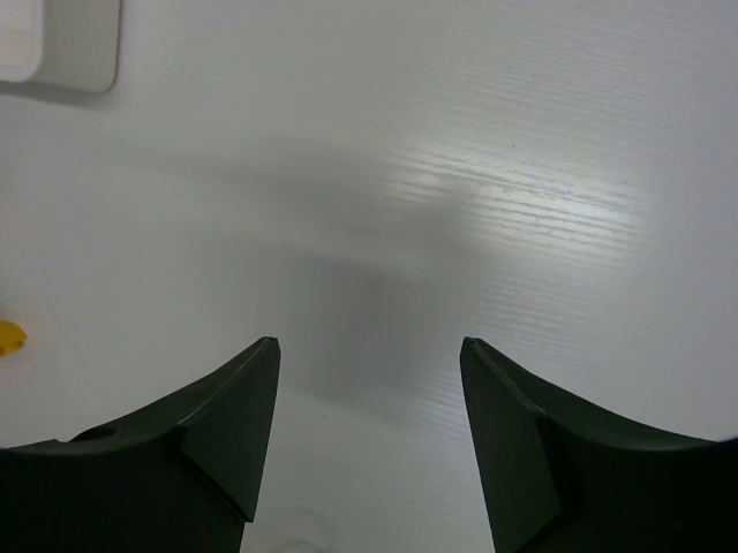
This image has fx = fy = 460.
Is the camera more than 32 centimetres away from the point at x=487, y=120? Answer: No.
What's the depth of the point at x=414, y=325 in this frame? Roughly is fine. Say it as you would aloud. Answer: Twenty-six centimetres.
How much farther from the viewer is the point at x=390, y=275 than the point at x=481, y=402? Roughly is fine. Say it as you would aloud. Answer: Thirteen centimetres.
